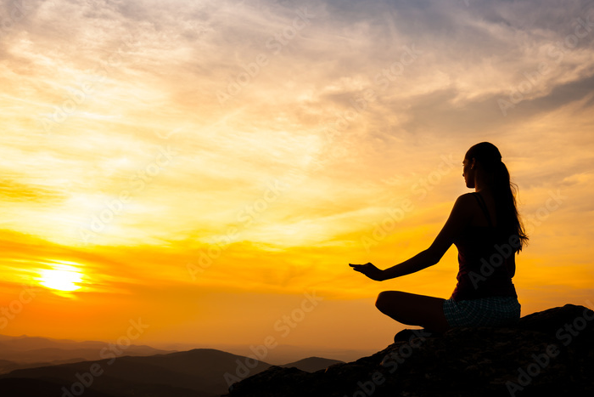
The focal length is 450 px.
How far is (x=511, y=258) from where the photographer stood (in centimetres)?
734

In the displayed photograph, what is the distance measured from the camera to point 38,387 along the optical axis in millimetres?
58201

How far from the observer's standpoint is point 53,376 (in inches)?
3121

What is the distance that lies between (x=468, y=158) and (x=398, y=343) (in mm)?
4004

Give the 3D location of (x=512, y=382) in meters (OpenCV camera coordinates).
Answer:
(3.78, 3.23, 7.60)

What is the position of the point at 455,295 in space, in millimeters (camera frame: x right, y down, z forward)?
(2804, 1716, 7796)

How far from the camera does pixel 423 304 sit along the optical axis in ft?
25.6

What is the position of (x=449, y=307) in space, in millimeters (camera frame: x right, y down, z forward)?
(2665, 1900, 7687)

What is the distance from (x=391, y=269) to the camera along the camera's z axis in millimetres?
7037

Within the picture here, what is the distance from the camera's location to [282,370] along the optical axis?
31.2ft

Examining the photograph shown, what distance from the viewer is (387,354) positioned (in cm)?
894

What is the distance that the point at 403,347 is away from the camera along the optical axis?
862cm

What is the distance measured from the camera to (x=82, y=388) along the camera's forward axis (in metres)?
62.0

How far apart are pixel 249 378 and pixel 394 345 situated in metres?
3.15
